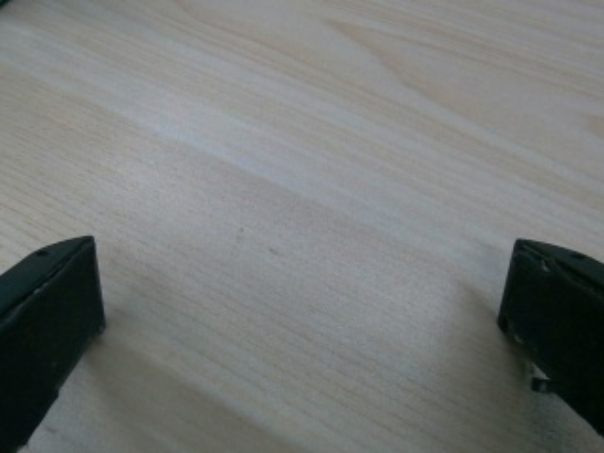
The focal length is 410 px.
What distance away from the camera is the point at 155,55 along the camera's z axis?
168mm

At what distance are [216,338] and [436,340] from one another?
6.6cm

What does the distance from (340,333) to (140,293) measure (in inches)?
2.47

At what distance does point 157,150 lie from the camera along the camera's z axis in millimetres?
147

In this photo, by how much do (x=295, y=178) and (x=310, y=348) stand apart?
59mm

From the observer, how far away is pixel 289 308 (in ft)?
0.41

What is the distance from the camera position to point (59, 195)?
0.448 ft

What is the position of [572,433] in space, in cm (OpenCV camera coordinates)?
(7.4, 5.7, 11.9)

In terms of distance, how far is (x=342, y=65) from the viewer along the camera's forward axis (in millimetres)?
172

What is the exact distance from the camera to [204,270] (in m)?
0.13

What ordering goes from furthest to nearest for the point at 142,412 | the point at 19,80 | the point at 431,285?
the point at 19,80 > the point at 431,285 > the point at 142,412

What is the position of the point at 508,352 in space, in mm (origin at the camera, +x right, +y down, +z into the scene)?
(60, 37, 126)

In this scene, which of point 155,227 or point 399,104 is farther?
point 399,104

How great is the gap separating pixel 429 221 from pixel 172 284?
0.09 meters

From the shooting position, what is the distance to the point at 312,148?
0.500 feet

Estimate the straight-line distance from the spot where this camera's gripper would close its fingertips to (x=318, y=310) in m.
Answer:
0.02

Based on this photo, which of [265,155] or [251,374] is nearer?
[251,374]

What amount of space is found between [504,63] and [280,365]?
153 mm

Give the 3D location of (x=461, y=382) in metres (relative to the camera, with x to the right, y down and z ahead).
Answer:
(0.045, 0.044, 0.121)

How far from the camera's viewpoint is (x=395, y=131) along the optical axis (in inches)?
6.25

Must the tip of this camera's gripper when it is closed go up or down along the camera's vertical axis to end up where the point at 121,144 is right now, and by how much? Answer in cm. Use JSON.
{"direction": "up", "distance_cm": 3.9}

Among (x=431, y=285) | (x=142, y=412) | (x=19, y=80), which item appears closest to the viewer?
(x=142, y=412)

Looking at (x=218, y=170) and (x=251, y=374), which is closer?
(x=251, y=374)

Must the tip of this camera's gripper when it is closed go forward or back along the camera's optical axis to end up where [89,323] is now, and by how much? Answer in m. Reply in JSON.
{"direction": "back", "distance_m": 0.029}

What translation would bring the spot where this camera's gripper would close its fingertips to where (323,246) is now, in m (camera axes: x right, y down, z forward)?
(0.009, -0.002, 0.023)

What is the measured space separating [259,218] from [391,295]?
49 mm

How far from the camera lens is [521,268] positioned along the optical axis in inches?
3.68
